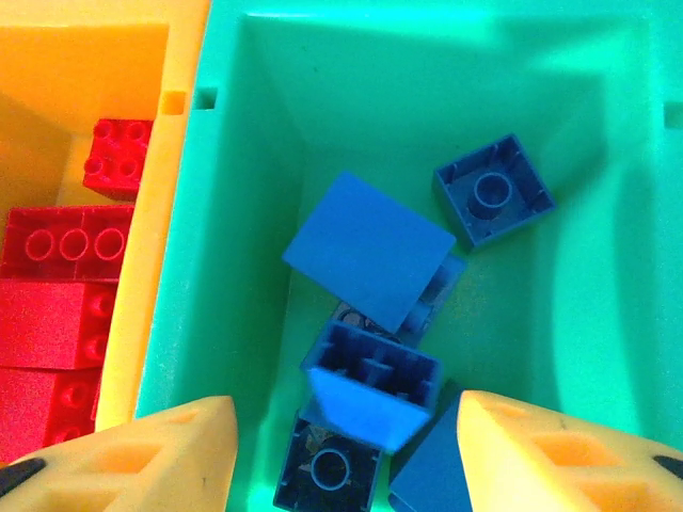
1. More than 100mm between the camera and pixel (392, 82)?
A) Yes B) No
A
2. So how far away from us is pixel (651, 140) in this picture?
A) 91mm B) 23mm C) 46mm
A
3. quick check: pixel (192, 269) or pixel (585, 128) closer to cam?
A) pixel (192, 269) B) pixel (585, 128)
A
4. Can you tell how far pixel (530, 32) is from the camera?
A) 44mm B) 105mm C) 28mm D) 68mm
B
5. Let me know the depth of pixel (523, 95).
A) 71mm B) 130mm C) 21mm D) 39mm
B
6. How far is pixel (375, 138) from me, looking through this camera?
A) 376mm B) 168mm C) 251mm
B
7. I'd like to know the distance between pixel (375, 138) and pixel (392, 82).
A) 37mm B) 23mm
A
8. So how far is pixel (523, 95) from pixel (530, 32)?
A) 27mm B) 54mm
A
